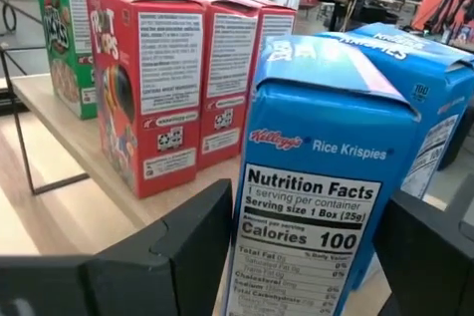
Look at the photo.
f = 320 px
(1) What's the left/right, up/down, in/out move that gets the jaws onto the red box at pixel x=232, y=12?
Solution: The red box at pixel x=232, y=12 is 1.4 in to the left, 2.3 in up and 5.0 in forward.
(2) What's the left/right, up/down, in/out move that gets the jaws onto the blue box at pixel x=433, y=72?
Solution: The blue box at pixel x=433, y=72 is 2.2 in to the right, 1.4 in up and 1.5 in forward.
